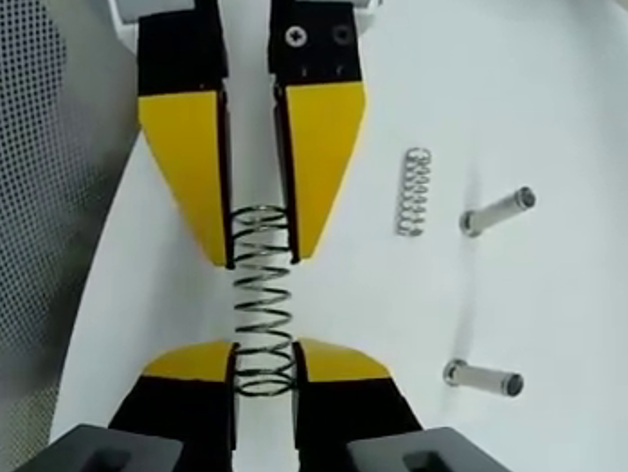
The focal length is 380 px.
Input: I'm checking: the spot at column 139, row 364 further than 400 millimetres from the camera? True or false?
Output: false
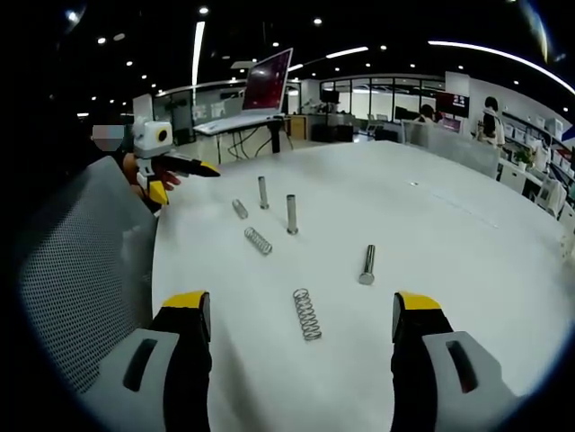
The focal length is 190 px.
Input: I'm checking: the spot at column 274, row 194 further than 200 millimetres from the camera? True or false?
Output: true
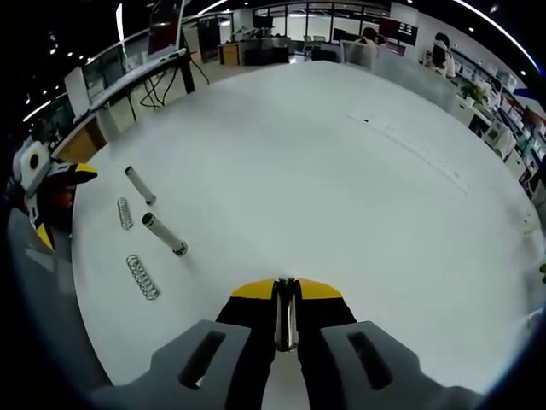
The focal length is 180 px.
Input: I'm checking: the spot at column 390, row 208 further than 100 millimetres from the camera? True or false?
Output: true
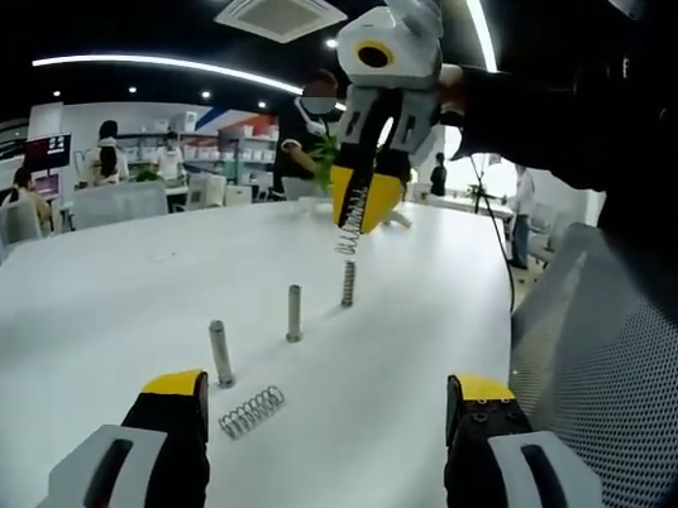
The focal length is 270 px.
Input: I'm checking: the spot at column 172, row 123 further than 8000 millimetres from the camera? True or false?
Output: false
